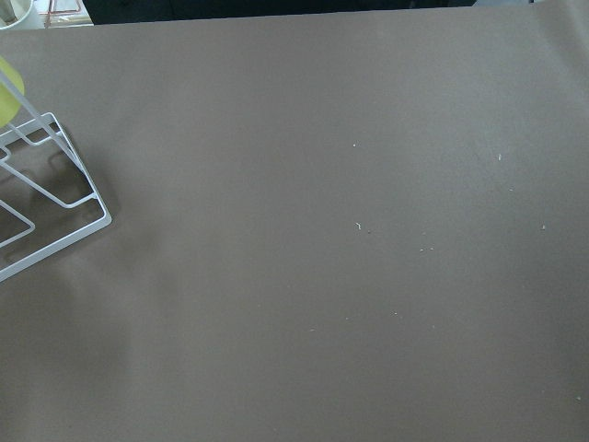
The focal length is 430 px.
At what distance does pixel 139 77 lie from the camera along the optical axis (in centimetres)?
44.8

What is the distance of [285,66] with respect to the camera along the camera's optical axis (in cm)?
46.2

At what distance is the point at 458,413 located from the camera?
13.45 inches

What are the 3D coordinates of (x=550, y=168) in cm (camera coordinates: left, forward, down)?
(-25.7, 42.9, -5.6)

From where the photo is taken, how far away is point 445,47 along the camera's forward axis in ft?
1.578

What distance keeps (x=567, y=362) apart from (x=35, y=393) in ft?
1.423

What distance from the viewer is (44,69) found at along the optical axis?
0.447 meters

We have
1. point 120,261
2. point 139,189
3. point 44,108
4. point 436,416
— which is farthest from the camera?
point 44,108

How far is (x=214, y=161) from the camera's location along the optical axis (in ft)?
1.363

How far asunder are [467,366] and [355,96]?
0.923ft

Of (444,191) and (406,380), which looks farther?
(444,191)

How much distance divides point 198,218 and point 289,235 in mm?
85

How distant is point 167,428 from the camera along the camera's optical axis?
32.8cm

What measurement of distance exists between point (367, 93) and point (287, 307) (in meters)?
0.241

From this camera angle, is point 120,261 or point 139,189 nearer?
point 120,261

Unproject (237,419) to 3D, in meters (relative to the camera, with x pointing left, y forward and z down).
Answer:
(0.044, 0.333, 0.152)

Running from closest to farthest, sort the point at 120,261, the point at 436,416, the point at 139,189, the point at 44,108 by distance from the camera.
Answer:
the point at 436,416 → the point at 120,261 → the point at 139,189 → the point at 44,108

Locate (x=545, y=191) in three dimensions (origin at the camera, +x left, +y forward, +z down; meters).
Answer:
(-0.245, 0.419, -0.032)

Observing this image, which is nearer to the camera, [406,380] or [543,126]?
[406,380]

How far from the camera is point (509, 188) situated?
1.373ft

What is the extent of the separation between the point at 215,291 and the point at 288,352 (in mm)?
80

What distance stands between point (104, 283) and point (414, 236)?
10.96 inches

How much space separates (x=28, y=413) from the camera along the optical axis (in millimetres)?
327
